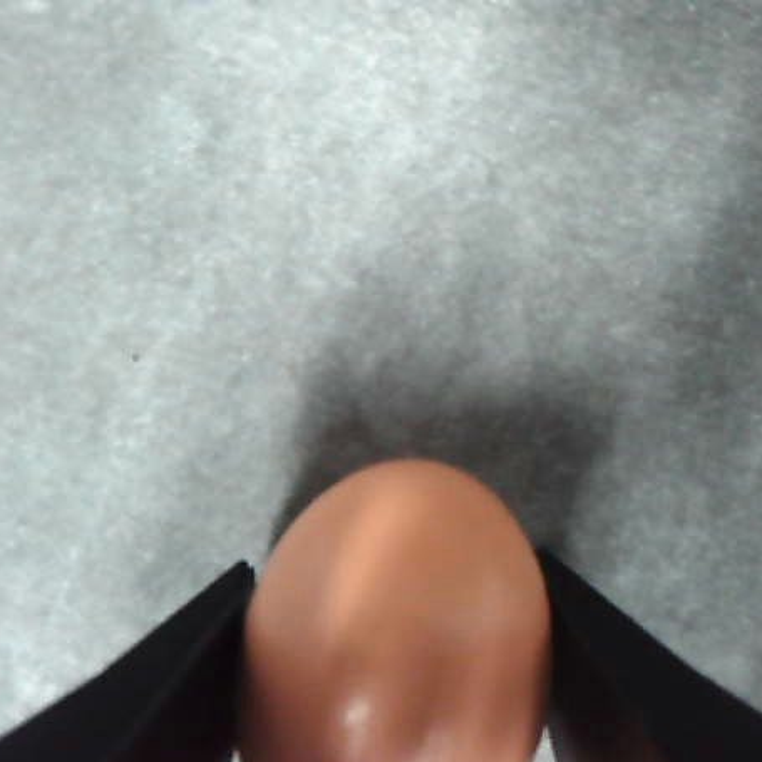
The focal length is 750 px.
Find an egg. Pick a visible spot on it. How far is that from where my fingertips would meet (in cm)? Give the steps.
Where the fingertips would meet: pixel (394, 580), depth ≈ 12.3 cm
Egg: pixel (399, 612), depth ≈ 8.7 cm
Forward = object depth - fingertip depth = 8.7 - 12.3 = -3.6 cm
Right of the fingertips ≈ 0.0 cm
Down from the fingertips ≈ -0.5 cm
Distance = √(forward² + right² + down²) = √((-3.6)² + 0.0² + (-0.5)²) = 3.6 cm
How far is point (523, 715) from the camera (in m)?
0.09
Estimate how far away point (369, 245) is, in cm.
12.4
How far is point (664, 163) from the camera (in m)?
0.12
